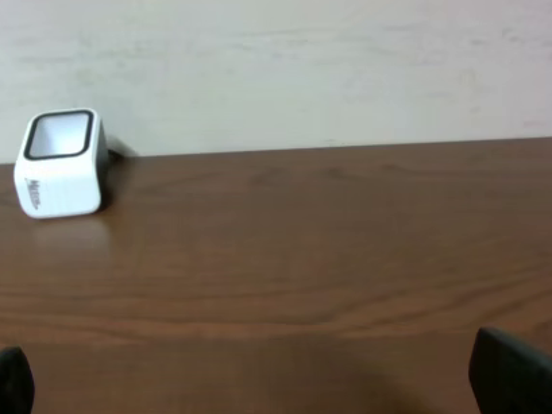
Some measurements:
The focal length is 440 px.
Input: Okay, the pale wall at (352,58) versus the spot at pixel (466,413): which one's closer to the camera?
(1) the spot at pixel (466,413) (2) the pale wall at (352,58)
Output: (1)
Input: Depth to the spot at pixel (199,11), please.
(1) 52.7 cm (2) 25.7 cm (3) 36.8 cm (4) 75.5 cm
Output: (1)
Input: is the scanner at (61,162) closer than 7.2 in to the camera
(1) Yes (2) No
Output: (2)
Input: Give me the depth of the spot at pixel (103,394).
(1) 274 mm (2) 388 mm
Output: (1)
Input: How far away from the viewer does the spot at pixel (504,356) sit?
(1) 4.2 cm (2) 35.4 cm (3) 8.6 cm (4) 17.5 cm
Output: (3)
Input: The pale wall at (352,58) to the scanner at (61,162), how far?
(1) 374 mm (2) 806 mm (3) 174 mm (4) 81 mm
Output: (1)
